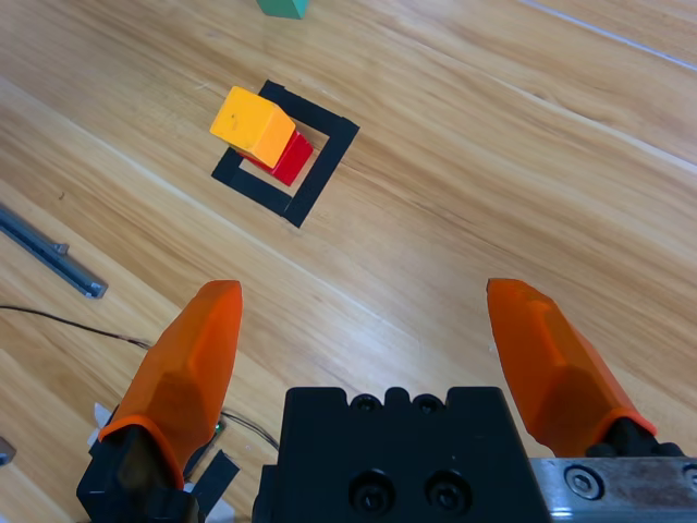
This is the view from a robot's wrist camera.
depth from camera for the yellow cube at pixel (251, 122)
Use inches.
11.9 inches
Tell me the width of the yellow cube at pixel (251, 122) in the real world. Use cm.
5.3 centimeters
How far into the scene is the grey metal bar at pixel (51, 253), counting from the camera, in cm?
41.0 centimeters
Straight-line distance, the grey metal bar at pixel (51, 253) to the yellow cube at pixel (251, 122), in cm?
25.9 centimeters
